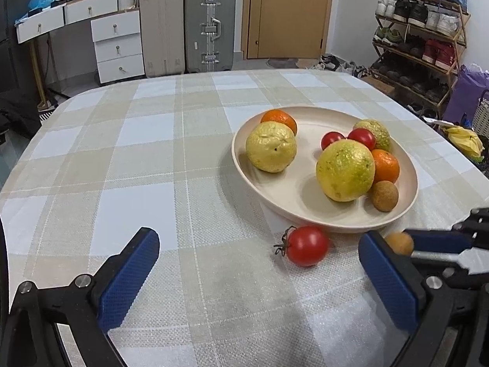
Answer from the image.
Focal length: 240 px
What width must the gripper clear to close on the wrinkled yellow fruit at <269, 145> in centimeters?
Answer: 4.6 centimeters
Say how far the cream plate at <294, 192> is from the red tomato at <363, 136>. Give it in centimeters.
Answer: 8.9 centimeters
How far is the wrinkled yellow fruit at <269, 145> from where the picture was taken in centimeters?
Answer: 20.5 centimeters
